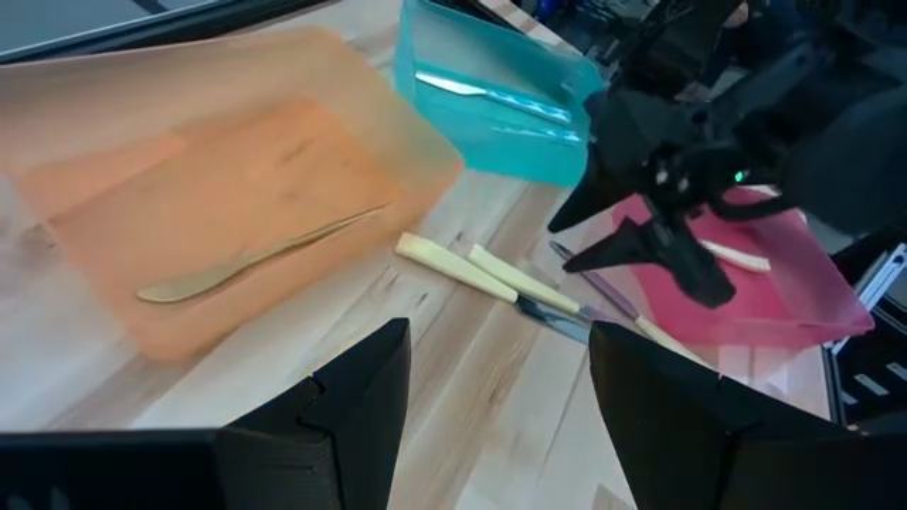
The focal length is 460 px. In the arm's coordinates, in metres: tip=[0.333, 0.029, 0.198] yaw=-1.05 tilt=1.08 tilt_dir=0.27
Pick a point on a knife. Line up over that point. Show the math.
Knife: at (417, 248)
Going straight down, the gripper lands at: (329, 500)
Offset right in the image ~ 0.038 m
Offset up in the image ~ 0.186 m
Image right, in the arm's axes = (cos(yaw), sin(yaw)) = (cos(-1.05), sin(-1.05)) = (0.498, -0.867)
Image up, in the arm's axes = (-sin(yaw), cos(yaw)) = (0.867, 0.498)
Move = offset right * image right + offset up * image up = 0.038 * (0.498, -0.867) + 0.186 * (0.867, 0.498) = (0.180, 0.060) m
New position = tip + move = (0.333, 0.029) + (0.180, 0.060) = (0.513, 0.089) m
Length of the move = sqrt(0.180**2 + 0.060**2) = 0.190 m
Lined up before moving (within 0.02 m)? 0.190 >= 0.02, so no
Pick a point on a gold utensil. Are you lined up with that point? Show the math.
Gold utensil: at (193, 284)
Going straight down, the gripper lands at: (329, 500)
Offset right in the image ~ -0.107 m
Offset up in the image ~ 0.117 m
Image right, in the arm's axes = (cos(yaw), sin(yaw)) = (cos(-1.05), sin(-1.05)) = (0.498, -0.867)
Image up, in the arm's axes = (-sin(yaw), cos(yaw)) = (0.867, 0.498)
Move = offset right * image right + offset up * image up = -0.107 * (0.498, -0.867) + 0.117 * (0.867, 0.498) = (0.048, 0.151) m
New position = tip + move = (0.333, 0.029) + (0.048, 0.151) = (0.381, 0.180) m
Length of the move = sqrt(0.048**2 + 0.151**2) = 0.158 m
Lined up (within 0.02 m)? 0.158 >= 0.02, so no
